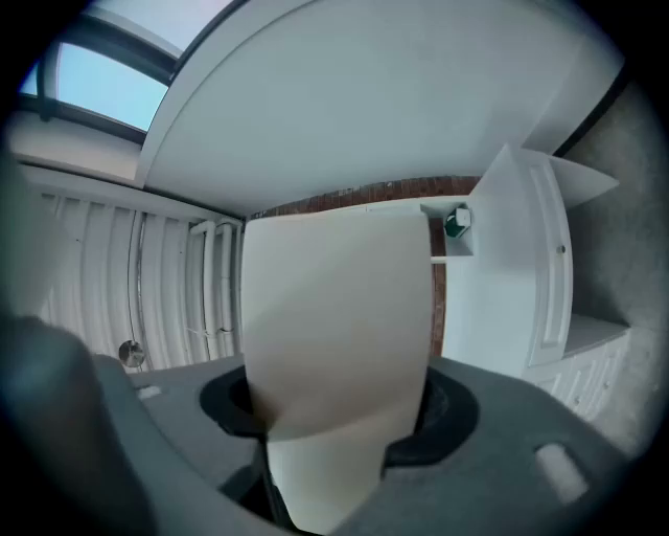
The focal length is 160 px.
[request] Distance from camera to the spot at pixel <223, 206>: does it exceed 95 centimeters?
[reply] yep
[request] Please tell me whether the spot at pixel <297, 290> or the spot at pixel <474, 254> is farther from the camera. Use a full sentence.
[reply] Comparing how far the spot at pixel <297, 290> and the spot at pixel <474, 254> are from the camera, the farther is the spot at pixel <474, 254>.
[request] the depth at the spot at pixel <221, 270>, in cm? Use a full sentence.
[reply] The spot at pixel <221, 270> lies at roughly 131.5 centimeters from the camera.
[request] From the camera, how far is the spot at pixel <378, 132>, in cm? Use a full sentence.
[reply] Measured from the camera, the spot at pixel <378, 132> is 65.8 centimeters away.
